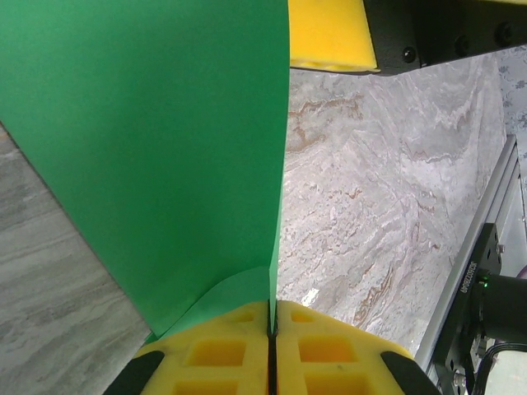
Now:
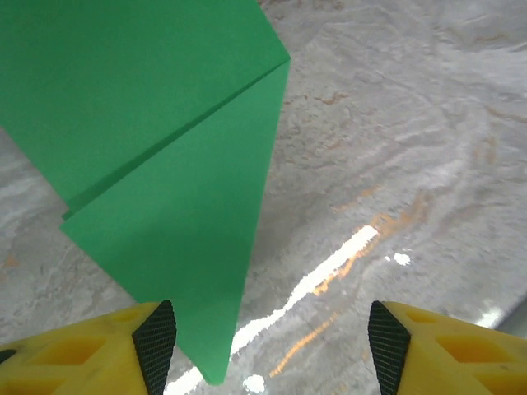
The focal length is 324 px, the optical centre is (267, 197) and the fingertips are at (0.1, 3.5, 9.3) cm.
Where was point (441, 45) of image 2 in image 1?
[402, 155]
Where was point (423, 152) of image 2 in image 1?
[392, 235]
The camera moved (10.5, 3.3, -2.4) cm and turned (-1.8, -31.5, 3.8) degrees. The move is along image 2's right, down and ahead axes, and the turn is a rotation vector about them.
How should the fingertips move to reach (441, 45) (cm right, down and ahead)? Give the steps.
Same point in image 1: (402, 155)
Lens distortion: small
With the camera's turn undone = (402, 155) rotated by (1.8, 31.5, -3.8) degrees = (711, 95)
Disparity in x = 711 - 441 = 270 px
Pixels from centre = 711 - 267 = 444 px
Depth = (focal length * move right - pixels from centre * move ahead) / disparity = (324 * 10.5 - 444 * (-2.4)) / 270 = (3402 - (-1065.6)) / 270 = 4467.6 / 270 = 16.5 cm
Right of the camera ≈ 9.0 cm
Down from the camera ≈ -7.9 cm
From the fingertips = (right, down, depth) - fingertips = (9.0, -7.9, 16.5) - (0.1, 3.5, 9.3) = (8.9, -11.4, 7.2) cm
If I closed now, would that point be between the fingertips? no
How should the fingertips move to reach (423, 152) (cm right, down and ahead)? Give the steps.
Same point in image 1: (392, 235)
Lens distortion: small
With the camera's turn undone = (392, 235) rotated by (1.8, 31.5, -3.8) degrees = (693, 221)
Disparity in x = 693 - 423 = 270 px
Pixels from centre = 693 - 267 = 426 px
Depth = (focal length * move right - pixels from centre * move ahead) / disparity = (324 * 10.5 - 426 * (-2.4)) / 270 = (3402 - (-1022.4)) / 270 = 4424.4 / 270 = 16.4 cm
Right of the camera = (x - centre x) * depth / focal length = (423 - 267) * 16.4 / 324 = 7.9 cm
Down from the camera = (y - centre y) * depth / focal length = (152 - 197) * 16.4 / 324 = -2.3 cm
From the fingertips = (right, down, depth) - fingertips = (7.9, -2.3, 16.4) - (0.1, 3.5, 9.3) = (7.8, -5.8, 7.1) cm
If I closed now, would that point be between the fingertips? no
